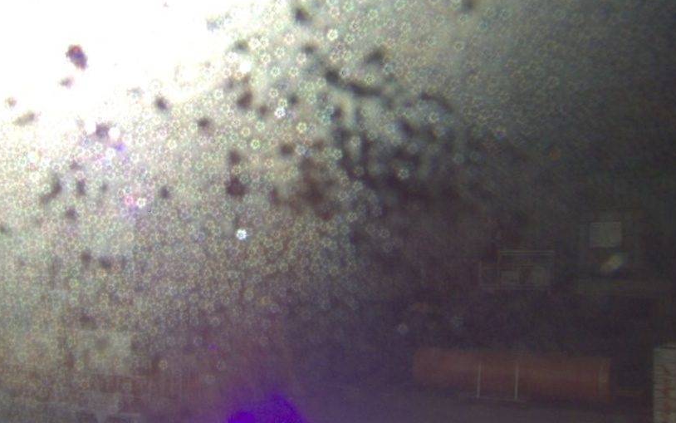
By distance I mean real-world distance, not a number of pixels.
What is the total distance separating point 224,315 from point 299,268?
1225 cm

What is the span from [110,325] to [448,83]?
8.19 meters

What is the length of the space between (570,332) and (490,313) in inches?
117

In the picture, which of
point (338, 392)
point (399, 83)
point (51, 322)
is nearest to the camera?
point (51, 322)

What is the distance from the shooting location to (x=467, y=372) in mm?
10639

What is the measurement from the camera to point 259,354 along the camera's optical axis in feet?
33.9

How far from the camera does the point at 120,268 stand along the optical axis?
28.9 ft

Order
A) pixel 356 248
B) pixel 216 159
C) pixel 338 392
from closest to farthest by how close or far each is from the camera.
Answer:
pixel 338 392 → pixel 216 159 → pixel 356 248

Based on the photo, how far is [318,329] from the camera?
12.3 meters

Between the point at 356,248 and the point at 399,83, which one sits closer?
the point at 399,83

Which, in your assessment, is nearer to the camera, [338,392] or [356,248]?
[338,392]

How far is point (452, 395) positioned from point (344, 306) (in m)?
1.92

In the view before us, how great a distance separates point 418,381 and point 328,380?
5.53 feet

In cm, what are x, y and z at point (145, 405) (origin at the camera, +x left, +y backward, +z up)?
(207, -858, -202)

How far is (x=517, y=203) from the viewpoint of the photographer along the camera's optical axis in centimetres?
2094

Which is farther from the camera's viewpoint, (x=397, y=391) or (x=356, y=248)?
(x=356, y=248)

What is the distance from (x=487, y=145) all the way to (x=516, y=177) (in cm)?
289

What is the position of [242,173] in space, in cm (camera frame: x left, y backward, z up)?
(256, -2182, 98)

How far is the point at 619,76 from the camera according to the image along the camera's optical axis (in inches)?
568

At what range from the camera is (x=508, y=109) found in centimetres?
1607

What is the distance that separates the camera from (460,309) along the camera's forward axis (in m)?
13.6

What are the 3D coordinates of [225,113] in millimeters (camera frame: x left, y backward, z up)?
(2306, -16627, 1918)

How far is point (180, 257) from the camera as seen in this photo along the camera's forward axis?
8978 millimetres
